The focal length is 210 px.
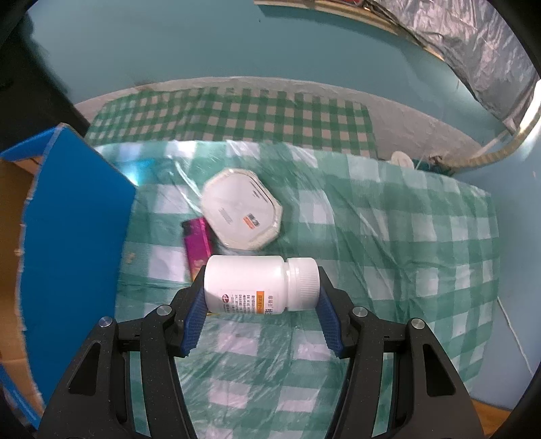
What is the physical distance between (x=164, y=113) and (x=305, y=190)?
0.709 meters

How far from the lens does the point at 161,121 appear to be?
2.087 feet

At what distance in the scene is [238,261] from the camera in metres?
0.102

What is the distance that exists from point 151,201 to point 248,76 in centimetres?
64.1

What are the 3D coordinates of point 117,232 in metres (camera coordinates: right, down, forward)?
(-0.131, 0.013, 0.157)

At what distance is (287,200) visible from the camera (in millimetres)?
179

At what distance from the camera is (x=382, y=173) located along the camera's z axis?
187mm

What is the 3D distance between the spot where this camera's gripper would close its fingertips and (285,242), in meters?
0.048

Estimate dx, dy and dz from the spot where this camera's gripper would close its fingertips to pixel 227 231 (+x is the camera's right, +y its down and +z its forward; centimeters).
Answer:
(-2.7, -2.7, 2.4)

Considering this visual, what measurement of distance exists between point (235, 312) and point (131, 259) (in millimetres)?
129

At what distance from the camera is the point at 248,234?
0.152 meters

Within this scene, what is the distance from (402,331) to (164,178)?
0.216 metres

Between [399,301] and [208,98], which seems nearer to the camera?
[399,301]

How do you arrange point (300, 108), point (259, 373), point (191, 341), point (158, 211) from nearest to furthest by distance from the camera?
point (191, 341) → point (259, 373) → point (158, 211) → point (300, 108)

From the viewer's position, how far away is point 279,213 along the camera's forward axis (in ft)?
0.514

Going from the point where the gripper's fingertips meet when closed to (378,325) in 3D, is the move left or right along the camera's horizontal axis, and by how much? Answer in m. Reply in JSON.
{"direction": "right", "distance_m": 0.044}

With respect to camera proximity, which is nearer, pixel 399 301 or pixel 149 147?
pixel 399 301

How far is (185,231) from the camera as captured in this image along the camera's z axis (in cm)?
16.3

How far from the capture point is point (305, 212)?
17.6cm

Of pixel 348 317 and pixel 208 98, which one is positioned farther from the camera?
pixel 208 98

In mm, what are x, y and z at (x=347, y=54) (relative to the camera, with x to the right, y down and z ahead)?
(259, -495, 447)

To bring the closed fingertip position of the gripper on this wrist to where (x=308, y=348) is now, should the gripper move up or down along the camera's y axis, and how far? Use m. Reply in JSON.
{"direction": "down", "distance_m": 0.071}

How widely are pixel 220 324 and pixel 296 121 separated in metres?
0.626

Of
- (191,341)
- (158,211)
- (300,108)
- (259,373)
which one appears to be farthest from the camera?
(300,108)

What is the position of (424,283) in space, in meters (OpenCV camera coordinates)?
(0.163, 0.066, 0.155)

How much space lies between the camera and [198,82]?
630 millimetres

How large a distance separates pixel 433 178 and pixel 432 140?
0.820 metres
